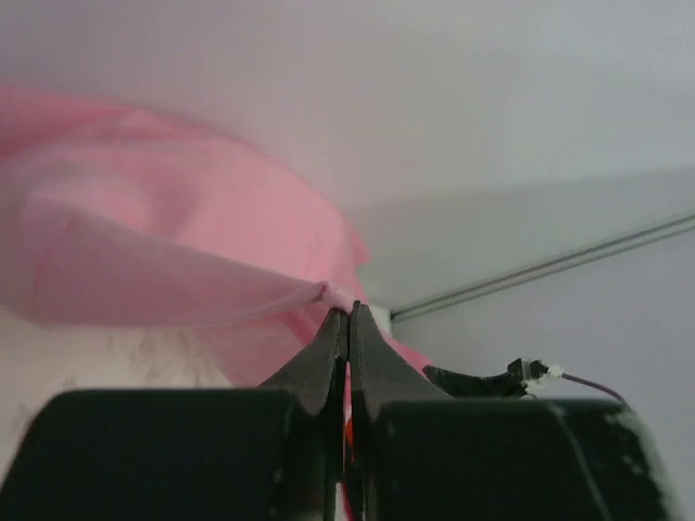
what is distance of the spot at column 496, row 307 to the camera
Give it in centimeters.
The camera is 93.6 centimeters from the spot at column 496, row 307.

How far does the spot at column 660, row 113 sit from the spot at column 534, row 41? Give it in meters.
About 0.225 meters.

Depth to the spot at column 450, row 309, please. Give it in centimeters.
It's about 100.6 centimeters away.

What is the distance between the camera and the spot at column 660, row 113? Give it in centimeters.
50.1 centimeters, roughly.

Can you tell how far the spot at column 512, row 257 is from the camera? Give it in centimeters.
85.1 centimeters.

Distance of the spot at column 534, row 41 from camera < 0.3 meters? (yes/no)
No

